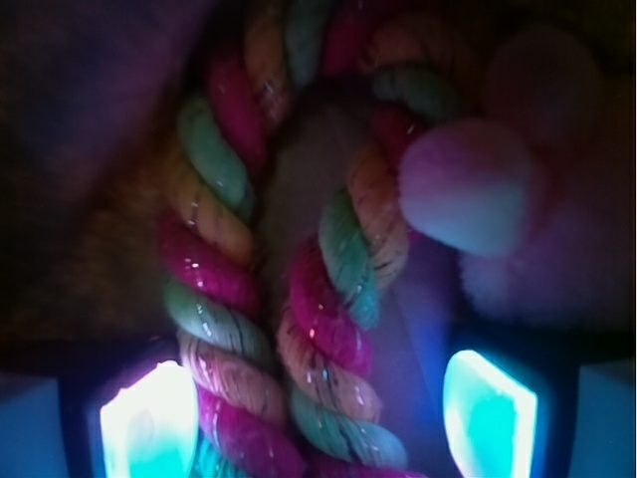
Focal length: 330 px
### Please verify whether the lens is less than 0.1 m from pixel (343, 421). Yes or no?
Yes

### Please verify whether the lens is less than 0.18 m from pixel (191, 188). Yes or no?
Yes

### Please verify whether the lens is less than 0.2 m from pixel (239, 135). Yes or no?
Yes

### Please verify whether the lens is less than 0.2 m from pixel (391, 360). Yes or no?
Yes

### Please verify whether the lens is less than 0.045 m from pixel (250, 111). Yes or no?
No

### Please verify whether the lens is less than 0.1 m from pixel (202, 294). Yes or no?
Yes

